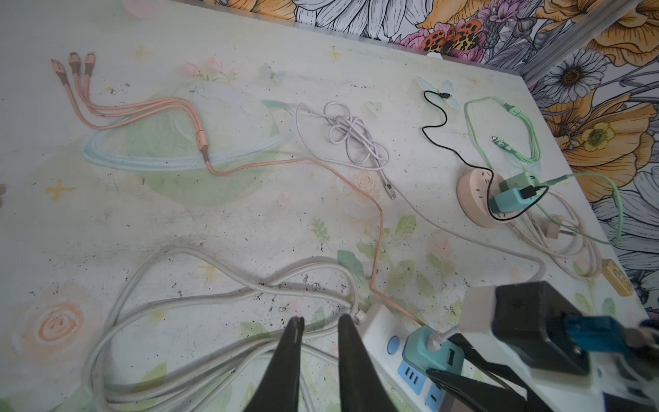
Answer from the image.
What is the depth value of the surface at (x=167, y=394)? Round it.
9 inches
From the camera's point of view, which is nearer: the surface at (x=523, y=355) or the surface at (x=154, y=321)?
the surface at (x=523, y=355)
What is the distance between the camera and the surface at (x=273, y=275)? Round it.
11 inches
Quick sanity check: the surface at (x=521, y=94) more than 10 inches out from the camera? Return a boolean.
true
Check: the surface at (x=393, y=155) nearer than 30 inches to camera? Return a boolean.
true
